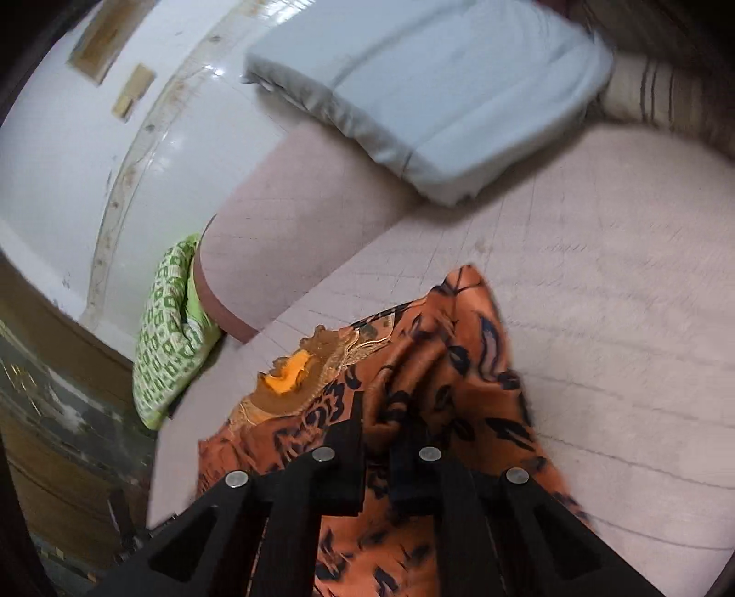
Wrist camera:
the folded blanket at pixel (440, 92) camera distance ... 187 millimetres.
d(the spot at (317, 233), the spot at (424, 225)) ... 163 millimetres.
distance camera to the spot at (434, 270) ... 276 millimetres.
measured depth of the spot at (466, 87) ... 179 millimetres.
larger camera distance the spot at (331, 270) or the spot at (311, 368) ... The spot at (331, 270).
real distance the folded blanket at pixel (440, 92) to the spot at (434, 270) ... 179 millimetres.
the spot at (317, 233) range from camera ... 404 millimetres.
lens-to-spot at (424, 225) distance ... 334 millimetres.
